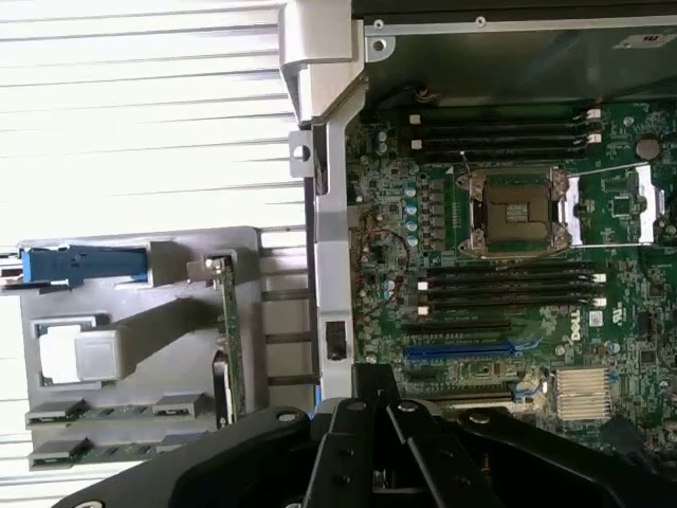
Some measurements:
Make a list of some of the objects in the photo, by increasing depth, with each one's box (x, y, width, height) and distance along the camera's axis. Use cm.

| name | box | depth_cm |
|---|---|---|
| blue plastic part | [21, 246, 127, 41] | 24.3 |
| green expansion card | [220, 257, 25, 164] | 30.8 |
| white plastic connector | [592, 297, 15, 12] | 34.6 |
| green expansion card | [28, 432, 176, 39] | 35.1 |
| blue plastic part | [513, 337, 31, 15] | 35.6 |
| blue plastic part | [404, 342, 111, 19] | 35.8 |
| silver heat sink | [556, 367, 55, 54] | 35.9 |
| green computer motherboard | [347, 103, 330, 366] | 35.9 |

